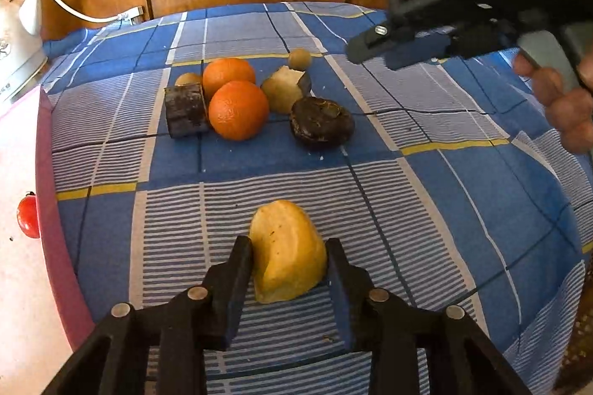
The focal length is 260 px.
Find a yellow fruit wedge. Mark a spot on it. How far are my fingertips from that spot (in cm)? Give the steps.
Where the fingertips would meet: pixel (285, 244), depth ≈ 13.1 cm
Yellow fruit wedge: pixel (289, 249), depth ≈ 9.8 cm
Ahead = object depth - fingertip depth = 9.8 - 13.1 = -3.3 cm
Right of the fingertips ≈ 0.2 cm
Down from the fingertips ≈ -0.7 cm
Distance = sqrt(ahead^2 + right^2 + down^2) = sqrt((-3.3)^2 + 0.2^2 + (-0.7)^2) = 3.4 cm
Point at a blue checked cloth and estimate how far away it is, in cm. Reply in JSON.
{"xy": [453, 192], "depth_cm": 15.6}
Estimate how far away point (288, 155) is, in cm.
16.8
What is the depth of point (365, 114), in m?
0.20
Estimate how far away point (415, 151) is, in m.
0.18
